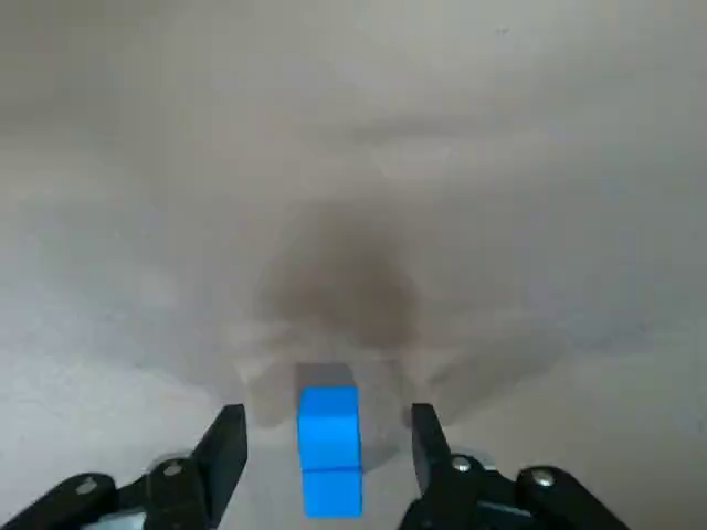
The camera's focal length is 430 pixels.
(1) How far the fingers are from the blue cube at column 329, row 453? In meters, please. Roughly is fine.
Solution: 0.02 metres
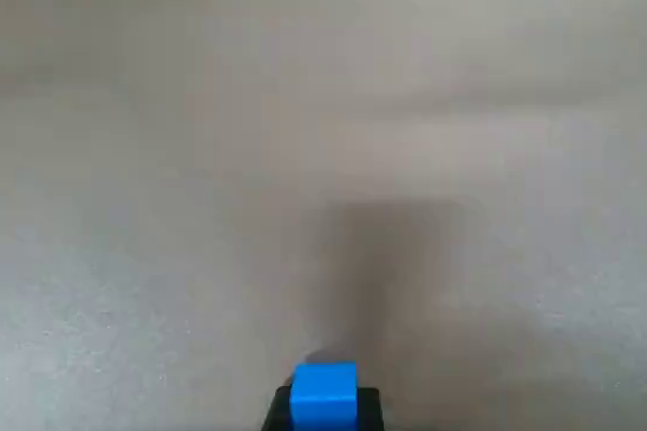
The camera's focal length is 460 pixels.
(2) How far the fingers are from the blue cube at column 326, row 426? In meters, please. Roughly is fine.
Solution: 0.03 metres
